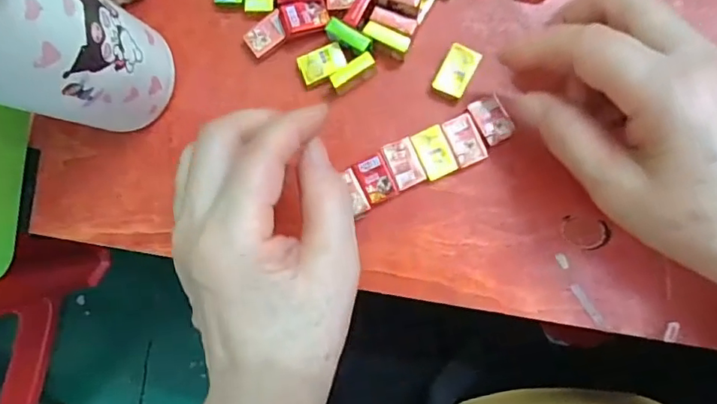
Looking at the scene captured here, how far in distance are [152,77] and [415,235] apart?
16.3 centimetres

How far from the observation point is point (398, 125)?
0.963 feet

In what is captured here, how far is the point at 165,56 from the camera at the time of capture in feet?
0.94

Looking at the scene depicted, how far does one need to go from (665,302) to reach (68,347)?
97.7 cm

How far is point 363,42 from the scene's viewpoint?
282 mm

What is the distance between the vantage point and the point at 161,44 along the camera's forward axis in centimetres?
28.3

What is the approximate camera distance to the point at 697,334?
278 mm

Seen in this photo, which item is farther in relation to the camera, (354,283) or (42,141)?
(42,141)

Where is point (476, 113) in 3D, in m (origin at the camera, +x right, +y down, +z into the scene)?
(0.062, -0.047, 0.283)

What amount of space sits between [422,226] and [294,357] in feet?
0.39

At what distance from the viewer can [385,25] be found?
28.2cm

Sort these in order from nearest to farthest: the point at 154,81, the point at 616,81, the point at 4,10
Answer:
the point at 4,10 → the point at 616,81 → the point at 154,81

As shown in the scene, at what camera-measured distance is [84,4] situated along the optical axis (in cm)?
21.3

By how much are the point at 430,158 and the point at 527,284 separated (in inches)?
3.28

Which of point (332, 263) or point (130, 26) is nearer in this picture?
point (332, 263)

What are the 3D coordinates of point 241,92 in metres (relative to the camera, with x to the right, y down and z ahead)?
(-0.067, -0.063, 0.298)

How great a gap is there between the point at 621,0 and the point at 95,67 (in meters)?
0.23

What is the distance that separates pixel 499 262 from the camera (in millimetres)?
287

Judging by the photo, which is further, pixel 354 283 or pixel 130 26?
pixel 130 26

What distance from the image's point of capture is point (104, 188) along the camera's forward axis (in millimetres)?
305

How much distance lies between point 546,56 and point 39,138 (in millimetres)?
284

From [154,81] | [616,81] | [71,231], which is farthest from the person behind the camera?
[71,231]

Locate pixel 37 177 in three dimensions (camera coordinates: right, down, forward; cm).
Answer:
(-19.2, -1.5, 30.4)
